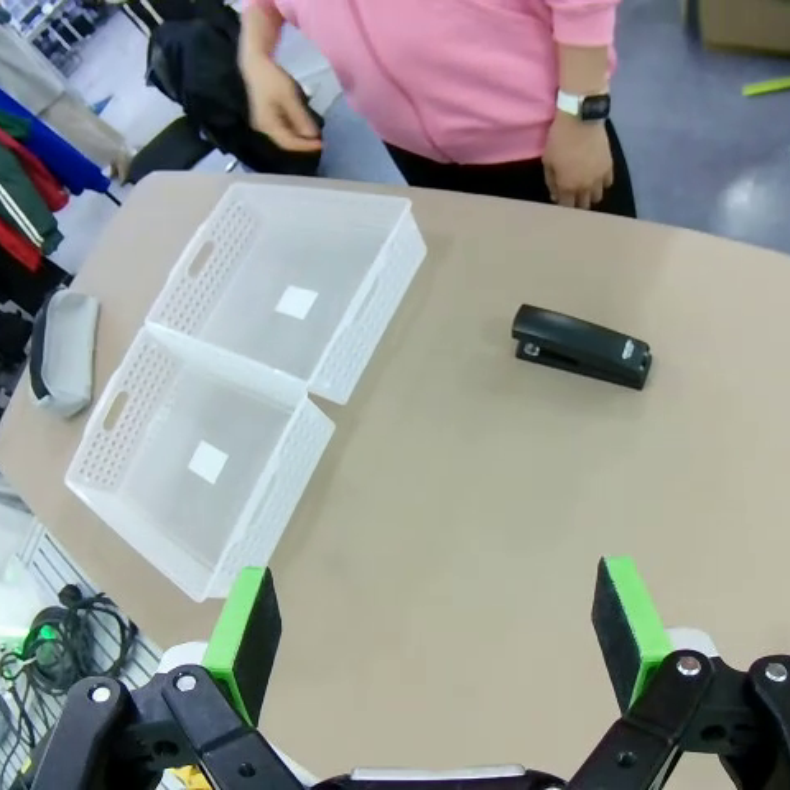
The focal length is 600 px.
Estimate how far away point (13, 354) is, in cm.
267.5
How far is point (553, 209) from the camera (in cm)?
58.4
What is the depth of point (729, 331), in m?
0.47
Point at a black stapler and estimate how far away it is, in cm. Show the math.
Location: (560, 341)
Edges: (512, 328), (650, 365)
Span in pixels = sqrt((650 - 512)^2 + (365 - 328)^2) = 143 px
Physical span ≈ 11.8 cm
Depth = focal length * physical span / span in pixels = 600 * 11.8 / 143 = 49.5 cm
